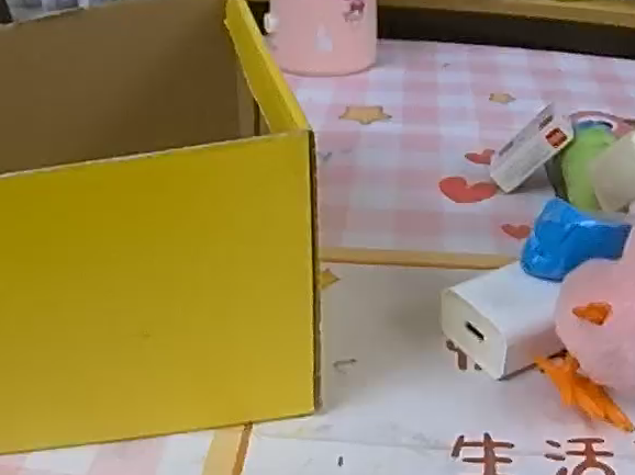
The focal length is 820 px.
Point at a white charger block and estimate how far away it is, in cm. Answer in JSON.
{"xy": [483, 330], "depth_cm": 32.6}
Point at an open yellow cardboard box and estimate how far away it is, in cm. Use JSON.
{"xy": [17, 303], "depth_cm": 26.6}
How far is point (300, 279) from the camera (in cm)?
27.8
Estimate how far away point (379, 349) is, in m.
0.349
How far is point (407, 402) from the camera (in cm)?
32.0
